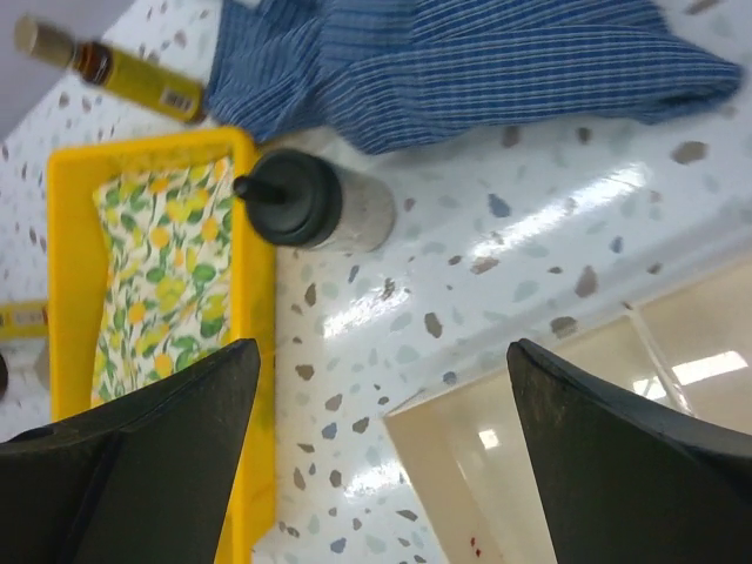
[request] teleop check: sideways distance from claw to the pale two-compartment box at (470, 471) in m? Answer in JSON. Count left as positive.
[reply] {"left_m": -0.067}
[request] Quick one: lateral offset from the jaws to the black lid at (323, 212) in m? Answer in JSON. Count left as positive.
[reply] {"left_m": 0.036}
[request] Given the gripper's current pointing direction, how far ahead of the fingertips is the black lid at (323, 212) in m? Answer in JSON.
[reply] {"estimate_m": 0.132}
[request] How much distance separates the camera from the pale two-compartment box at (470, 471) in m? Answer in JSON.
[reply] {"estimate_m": 0.355}
